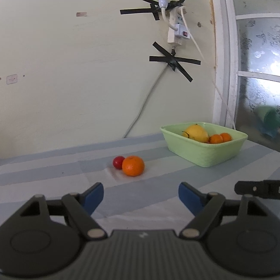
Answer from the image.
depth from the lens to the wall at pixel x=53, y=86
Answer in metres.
0.366

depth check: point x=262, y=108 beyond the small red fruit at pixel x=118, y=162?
Yes

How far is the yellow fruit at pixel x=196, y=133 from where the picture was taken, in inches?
13.5

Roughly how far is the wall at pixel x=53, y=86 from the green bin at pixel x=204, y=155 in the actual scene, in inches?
15.6

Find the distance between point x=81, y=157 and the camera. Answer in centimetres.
34.7

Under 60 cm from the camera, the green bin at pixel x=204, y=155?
Yes

